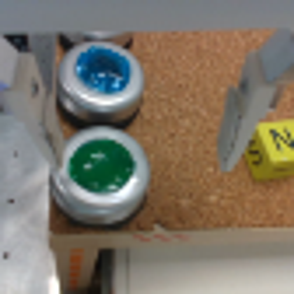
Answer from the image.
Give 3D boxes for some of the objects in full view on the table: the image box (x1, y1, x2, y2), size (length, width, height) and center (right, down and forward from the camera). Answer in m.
- silver button with green top: [52, 126, 150, 224]; [0.065, 0.061, 0.042]; [-0.031, 0.023, 0.261] m
- silver button with blue top: [60, 42, 144, 122]; [0.063, 0.061, 0.046]; [-0.037, -0.046, 0.297] m

